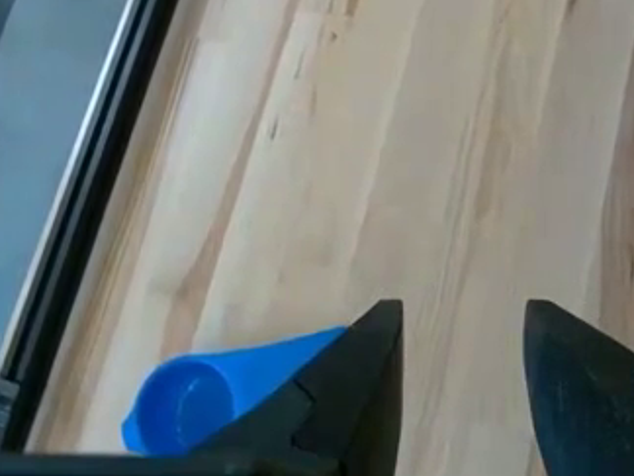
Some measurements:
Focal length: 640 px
Prompt: Estimate the camera's range to the blue cup at (206, 398). (Unit: cm) Leave out the unit.
Response: 37.9

Prompt: What is the distance between the surface at (314, 400) and the blue cup at (206, 398), measured point to point? (Unit: cm) Leave out the unit.
Response: 32.4

Prompt: I need to know: is the surface at (61, 108) over 280 centimetres from the camera?
Response: no

Prompt: Please compare the surface at (351, 159) and the surface at (269, 424) and say which is nearer to the camera.
Response: surface at (269, 424)

Prompt: So how far away from us is the surface at (314, 400) in this picture? (Unit: cm) Leave out the unit.
Response: 7.0

Prompt: Need depth of the surface at (586, 153) from the camera. (Unit: cm) Leave out the unit.
Response: 33.8

Prompt: Is it the surface at (615, 431) or the surface at (220, 71) that's farther from the camera?
Response: surface at (220, 71)

